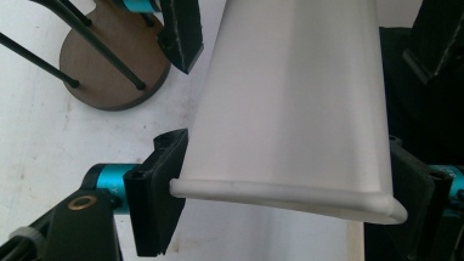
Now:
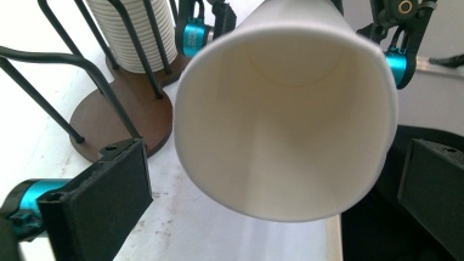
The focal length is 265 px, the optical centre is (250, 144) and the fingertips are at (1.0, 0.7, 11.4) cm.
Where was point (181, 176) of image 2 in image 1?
[187, 115]
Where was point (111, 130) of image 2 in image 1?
[104, 69]
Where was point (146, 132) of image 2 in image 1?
[142, 69]
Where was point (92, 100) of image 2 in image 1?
[76, 36]
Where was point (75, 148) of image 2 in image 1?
[72, 94]
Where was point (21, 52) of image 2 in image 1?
out of view
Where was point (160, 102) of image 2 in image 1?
[153, 30]
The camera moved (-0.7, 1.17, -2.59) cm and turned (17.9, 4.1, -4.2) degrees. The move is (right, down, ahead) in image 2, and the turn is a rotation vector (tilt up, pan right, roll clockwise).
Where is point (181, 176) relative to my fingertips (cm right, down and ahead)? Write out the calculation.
Match in image 1: (187, 115)
Lens distortion: small
Without the rotation = (187, 115) rotated by (-17.9, -4.1, 4.2) degrees = (165, 193)
Parallax in y = 193 - 176 = 17 px
Pixels from centre = 193 - 144 = 49 px
Depth = (focal length * move down - pixels from centre * move ahead) / parallax = (265 * 1.17 - 49 * (-2.59)) / 17 = (310.05 - (-126.91)) / 17 = 436.96 / 17 = 25.7 cm
Right of the camera = (x - centre x) * depth / focal length = (181 - 250) * 25.7 / 265 = -6.7 cm
Down from the camera = (y - centre y) * depth / focal length = (176 - 144) * 25.7 / 265 = 3.1 cm
From the fingertips = (right, down, depth) - fingertips = (-6.7, 3.1, 25.7) - (1.0, 0.7, 11.4) = (-7.7, 2.4, 14.3) cm
Would the fingertips close on that exact spot? no
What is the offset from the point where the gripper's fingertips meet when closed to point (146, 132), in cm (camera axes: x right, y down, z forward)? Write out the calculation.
Match in image 1: (142, 69)
Lens distortion: small
Without the rotation = (142, 69) rotated by (-17.9, -4.1, 4.2) degrees = (127, 144)
Parallax in x = 127 - 146 = -19 px
Pixels from centre = 127 - 250 = -123 px
Depth = (focal length * move right - pixels from centre * move ahead) / parallax = (265 * (-0.7) - (-123) * (-2.59)) / (-19) = (-185.5 - 318.57) / (-19) = -504.07 / (-19) = 26.5 cm
Right of the camera = (x - centre x) * depth / focal length = (146 - 250) * 26.5 / 265 = -10.4 cm
Down from the camera = (y - centre y) * depth / focal length = (132 - 144) * 26.5 / 265 = -1.2 cm
From the fingertips = (right, down, depth) - fingertips = (-10.4, -1.2, 26.5) - (1.0, 0.7, 11.4) = (-11.4, -1.9, 15.1) cm
Would the fingertips close on that exact spot? no
